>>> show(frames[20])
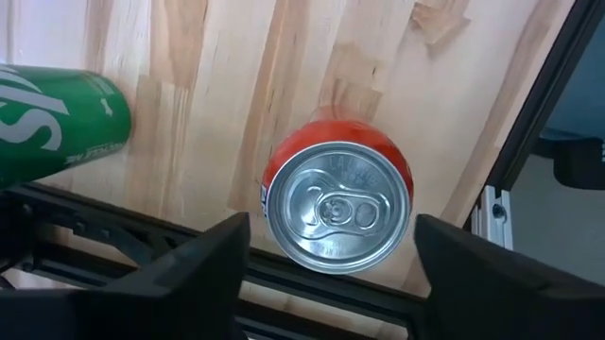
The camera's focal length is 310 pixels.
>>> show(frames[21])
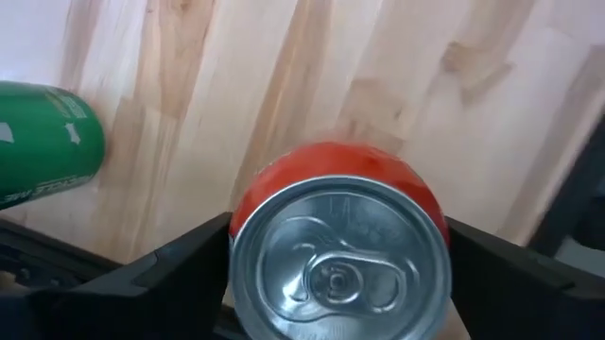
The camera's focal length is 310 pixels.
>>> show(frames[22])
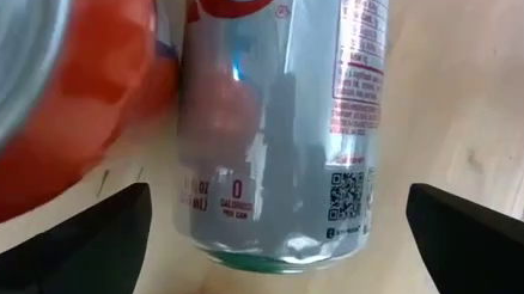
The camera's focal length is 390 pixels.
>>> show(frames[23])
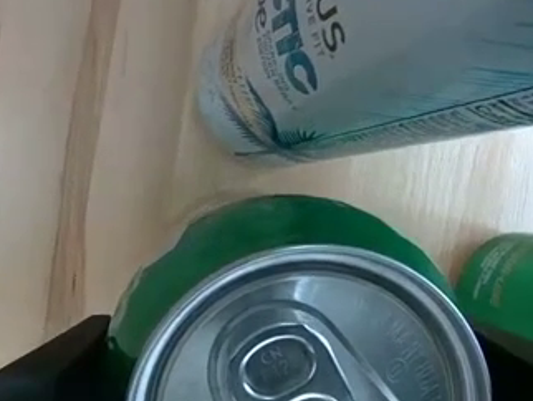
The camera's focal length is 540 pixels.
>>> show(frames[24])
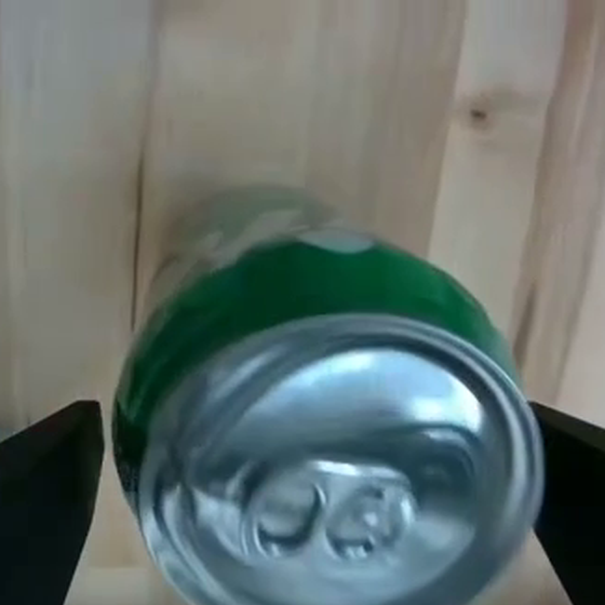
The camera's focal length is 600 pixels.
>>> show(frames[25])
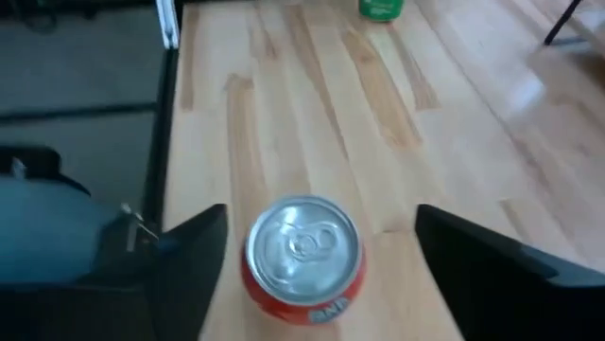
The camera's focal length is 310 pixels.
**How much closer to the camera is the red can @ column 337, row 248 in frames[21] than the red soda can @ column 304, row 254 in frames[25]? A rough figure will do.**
3 inches.

